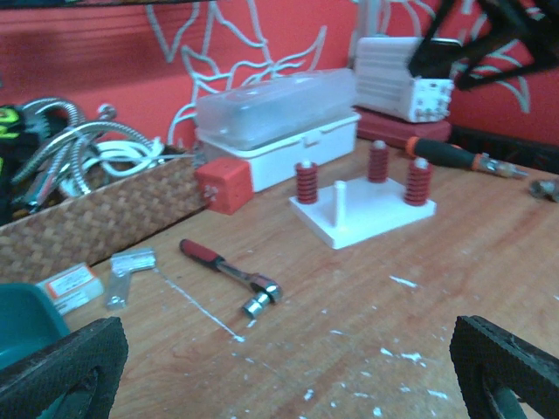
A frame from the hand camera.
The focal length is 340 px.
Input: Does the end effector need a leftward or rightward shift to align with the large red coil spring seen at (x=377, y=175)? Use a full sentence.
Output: The large red coil spring seen at (x=377, y=175) is positioned to the gripper's right.
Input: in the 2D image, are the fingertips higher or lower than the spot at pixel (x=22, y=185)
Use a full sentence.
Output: The fingertips are lower in the 2D image.
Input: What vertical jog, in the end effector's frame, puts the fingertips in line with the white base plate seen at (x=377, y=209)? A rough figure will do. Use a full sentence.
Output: In the gripper's frame, the vertical correction needed to align with the white base plate seen at (x=377, y=209) is 5in down.
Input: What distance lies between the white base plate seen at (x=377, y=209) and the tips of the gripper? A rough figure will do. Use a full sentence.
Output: The white base plate sits 15in from the gripper's fingertips.
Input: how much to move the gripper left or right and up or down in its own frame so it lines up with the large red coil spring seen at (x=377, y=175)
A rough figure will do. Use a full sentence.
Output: To line the gripper up with the large red coil spring seen at (x=377, y=175) in its own frame, it should move 5in to the right and 4in down.
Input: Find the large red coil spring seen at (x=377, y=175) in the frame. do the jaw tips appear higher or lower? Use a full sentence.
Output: In the frame, the jaw tips appear lower than the large red coil spring seen at (x=377, y=175).
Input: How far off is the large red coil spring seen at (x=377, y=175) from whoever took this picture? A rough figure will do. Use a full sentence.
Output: From the look of it, the large red coil spring seen at (x=377, y=175) is 20in from the camera.
